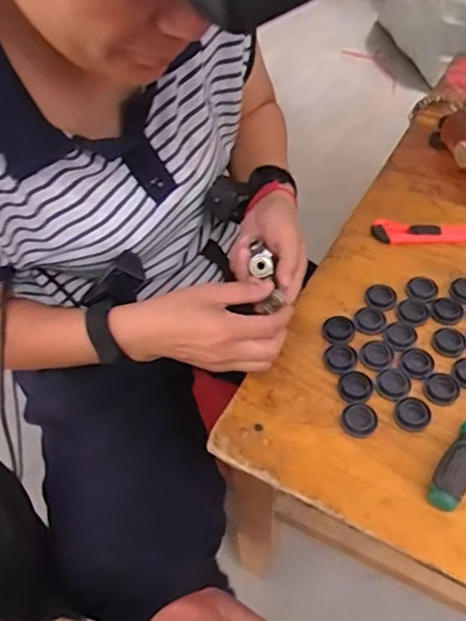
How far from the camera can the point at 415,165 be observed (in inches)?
27.72

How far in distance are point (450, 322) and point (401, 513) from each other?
20.6 cm

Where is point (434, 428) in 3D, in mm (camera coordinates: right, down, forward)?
(178, 104, 476)

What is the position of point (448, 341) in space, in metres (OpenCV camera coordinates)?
(0.212, 0.031, 0.532)

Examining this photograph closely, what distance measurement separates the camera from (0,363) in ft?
1.798

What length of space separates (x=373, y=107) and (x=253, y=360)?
1352mm

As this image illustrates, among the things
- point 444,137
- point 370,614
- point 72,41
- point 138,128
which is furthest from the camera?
point 370,614

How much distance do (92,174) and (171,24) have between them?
0.644 feet

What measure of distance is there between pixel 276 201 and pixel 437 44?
144.5 centimetres

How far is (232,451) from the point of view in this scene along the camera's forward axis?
0.483 metres

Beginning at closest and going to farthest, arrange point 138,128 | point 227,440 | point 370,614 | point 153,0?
point 153,0 → point 227,440 → point 138,128 → point 370,614

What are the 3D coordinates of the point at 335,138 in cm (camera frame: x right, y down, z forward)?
(28.3, -47.3, 153.1)

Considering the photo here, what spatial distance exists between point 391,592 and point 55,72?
0.810 meters

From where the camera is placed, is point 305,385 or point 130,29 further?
point 305,385

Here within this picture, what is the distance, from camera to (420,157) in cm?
71.6

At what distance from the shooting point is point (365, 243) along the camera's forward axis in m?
0.628

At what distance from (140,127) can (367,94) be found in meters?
1.315

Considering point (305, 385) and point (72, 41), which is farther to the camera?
point (305, 385)

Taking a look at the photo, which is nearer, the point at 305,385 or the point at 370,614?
the point at 305,385

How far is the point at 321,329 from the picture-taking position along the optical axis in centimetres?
55.4

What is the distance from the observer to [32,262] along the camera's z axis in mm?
529

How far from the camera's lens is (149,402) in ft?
1.822

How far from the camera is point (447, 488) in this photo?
0.427 metres
